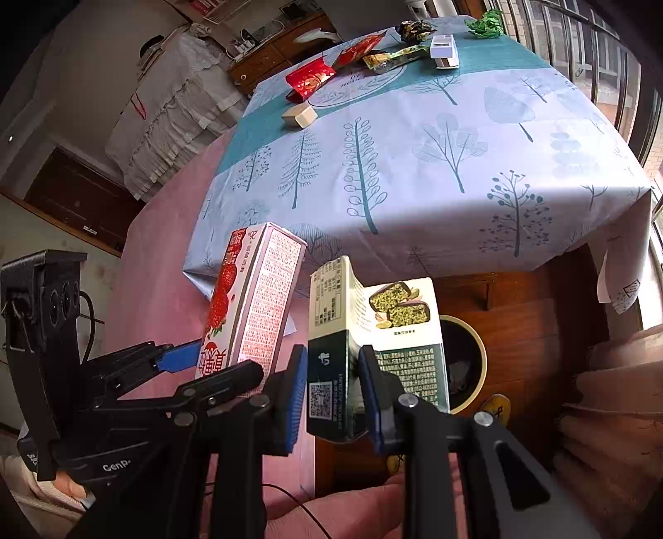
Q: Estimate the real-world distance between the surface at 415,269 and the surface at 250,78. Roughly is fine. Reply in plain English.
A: 63 inches
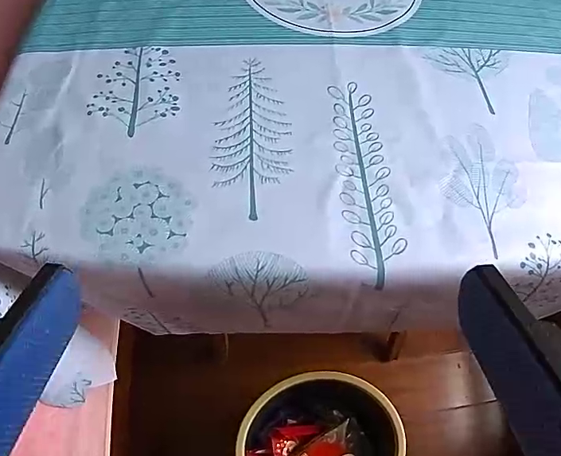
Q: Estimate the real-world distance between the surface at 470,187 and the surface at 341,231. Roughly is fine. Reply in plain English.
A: 4 inches
